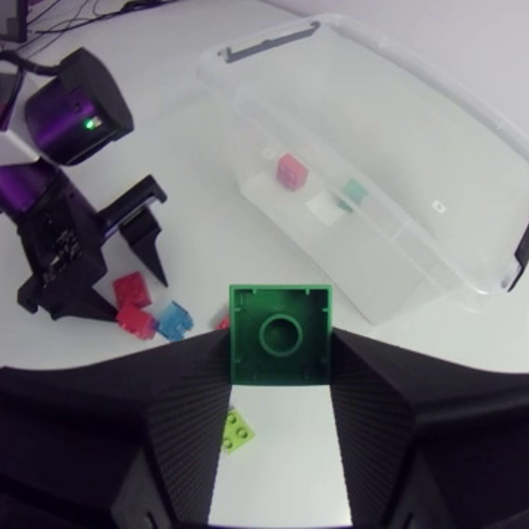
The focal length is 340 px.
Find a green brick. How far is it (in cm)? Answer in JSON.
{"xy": [279, 337], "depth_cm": 9.9}
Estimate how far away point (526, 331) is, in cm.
33.4
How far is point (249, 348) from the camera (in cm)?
9.9
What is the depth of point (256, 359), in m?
0.099
